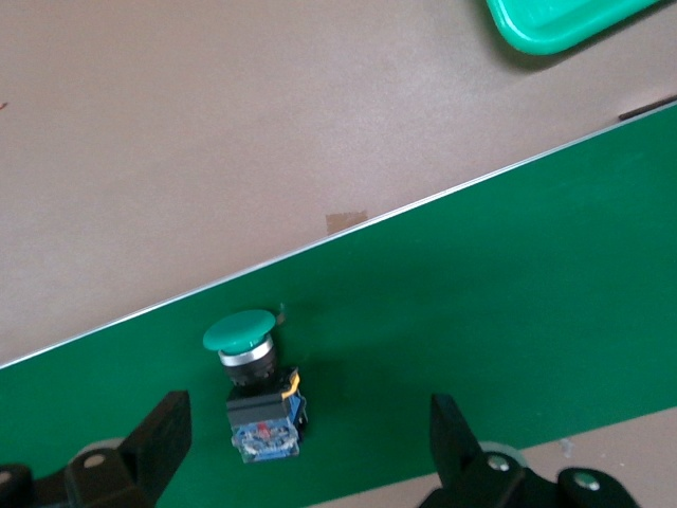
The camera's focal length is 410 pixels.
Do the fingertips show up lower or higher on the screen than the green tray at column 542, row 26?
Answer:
In the 2D image, the fingertips appear lower than the green tray at column 542, row 26.
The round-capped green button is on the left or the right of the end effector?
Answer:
Hmm, left.
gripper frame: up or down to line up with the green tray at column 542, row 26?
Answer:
Go up.
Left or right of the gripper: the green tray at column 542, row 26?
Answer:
Right, judging by the image.
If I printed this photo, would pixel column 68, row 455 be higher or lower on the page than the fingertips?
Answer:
In the photo, pixel column 68, row 455 appears lower than the fingertips.
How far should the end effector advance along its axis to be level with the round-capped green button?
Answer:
That'd be 2.2 in.
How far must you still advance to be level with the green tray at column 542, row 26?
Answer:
The green tray at column 542, row 26 is 4.2 in ahead.
